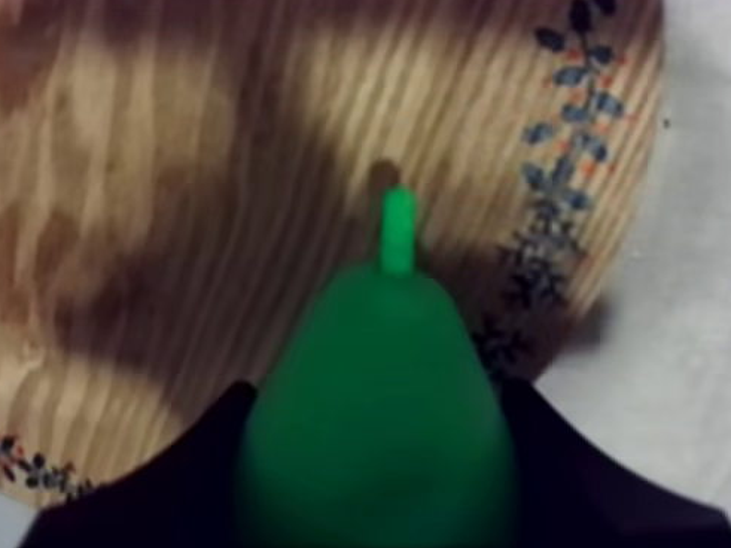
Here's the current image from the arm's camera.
Guess how far the board at pixel [107, 186] is from the lens.
A. 6 inches B. 3 inches
Answer: A. 6 inches
Pixel [669, 209] and pixel [364, 292]: which is further from the camera?
A. pixel [364, 292] B. pixel [669, 209]
Answer: B. pixel [669, 209]
Is pixel [535, 174] at a shallower depth than pixel [238, 337]?
A. Yes B. No
Answer: A. Yes
Not the pixel distance, the real one: how far is the board at pixel [107, 186] from pixel [669, 209]?
A. 3 inches B. 6 inches C. 28 inches D. 13 inches
Answer: B. 6 inches
Pixel [535, 174] from pixel [51, 277], distance?
A. 3 inches B. 5 inches
Answer: B. 5 inches
Estimate the distance from the camera to pixel [67, 161].
A. 11 inches B. 8 inches C. 16 inches D. 5 inches
Answer: D. 5 inches
